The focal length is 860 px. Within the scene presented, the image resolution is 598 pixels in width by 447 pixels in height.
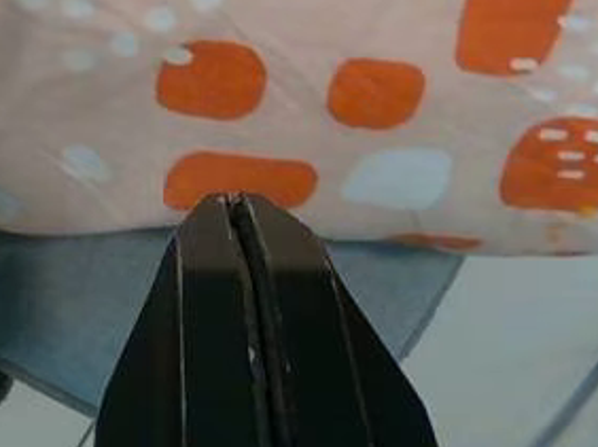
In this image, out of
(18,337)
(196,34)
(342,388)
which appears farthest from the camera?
(18,337)

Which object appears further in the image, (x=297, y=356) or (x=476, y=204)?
(x=476, y=204)

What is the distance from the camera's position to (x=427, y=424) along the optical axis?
8.3 cm

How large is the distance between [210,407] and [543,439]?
3.143ft

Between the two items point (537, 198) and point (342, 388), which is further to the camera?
point (537, 198)

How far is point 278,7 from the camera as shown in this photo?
0.185 meters

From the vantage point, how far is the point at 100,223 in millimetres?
231

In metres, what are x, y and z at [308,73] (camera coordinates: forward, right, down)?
(0.198, 0.002, -0.035)

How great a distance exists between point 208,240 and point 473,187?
15.6 centimetres

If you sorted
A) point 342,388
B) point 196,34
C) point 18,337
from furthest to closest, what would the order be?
point 18,337, point 196,34, point 342,388

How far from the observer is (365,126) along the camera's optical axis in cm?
21.3

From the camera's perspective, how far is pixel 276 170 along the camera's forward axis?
0.222 metres

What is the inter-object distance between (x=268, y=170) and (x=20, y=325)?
11.6cm

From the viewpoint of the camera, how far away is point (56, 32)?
0.175 metres

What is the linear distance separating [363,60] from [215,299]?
122mm

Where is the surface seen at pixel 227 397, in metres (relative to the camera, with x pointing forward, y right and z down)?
(0.076, -0.006, 0.015)

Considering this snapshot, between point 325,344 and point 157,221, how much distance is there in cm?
15.4

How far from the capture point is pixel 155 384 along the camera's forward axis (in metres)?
0.081

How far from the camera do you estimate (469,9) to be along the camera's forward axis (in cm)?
20.1

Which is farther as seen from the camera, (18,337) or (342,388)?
(18,337)

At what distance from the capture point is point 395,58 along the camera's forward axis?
0.201 meters

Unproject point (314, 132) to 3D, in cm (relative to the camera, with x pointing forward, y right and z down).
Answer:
(21.3, 0.4, -2.3)

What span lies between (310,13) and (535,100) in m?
0.066
